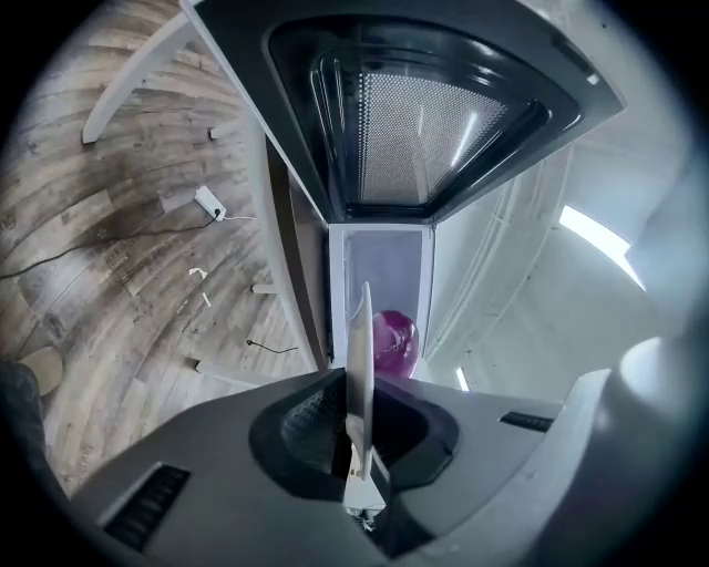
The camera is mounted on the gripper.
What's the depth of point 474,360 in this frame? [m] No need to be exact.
2.9 m
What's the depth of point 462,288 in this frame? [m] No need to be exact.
2.7 m
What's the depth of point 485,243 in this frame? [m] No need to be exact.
2.1 m
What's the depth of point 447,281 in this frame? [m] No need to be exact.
2.8 m
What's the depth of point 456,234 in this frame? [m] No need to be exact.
2.3 m
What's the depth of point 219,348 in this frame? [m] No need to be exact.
0.8 m
